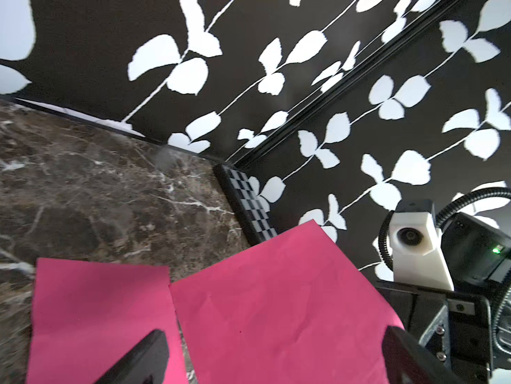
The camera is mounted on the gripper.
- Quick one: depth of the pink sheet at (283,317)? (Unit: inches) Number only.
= 6.5
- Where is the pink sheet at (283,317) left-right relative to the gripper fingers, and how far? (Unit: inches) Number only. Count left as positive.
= -0.3
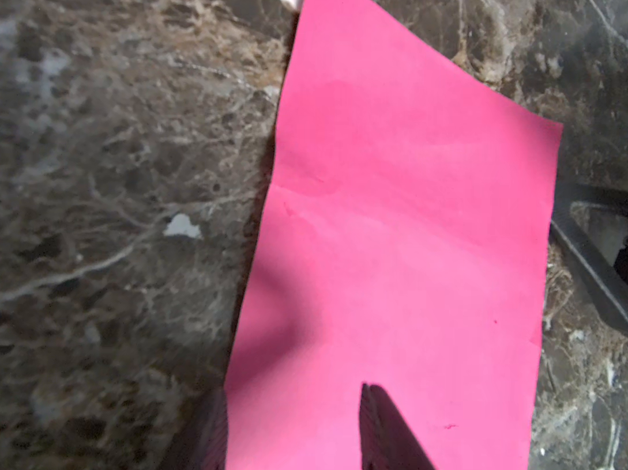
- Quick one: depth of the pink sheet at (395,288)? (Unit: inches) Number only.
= 5.0
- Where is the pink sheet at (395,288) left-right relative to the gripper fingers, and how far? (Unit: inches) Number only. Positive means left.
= -1.4
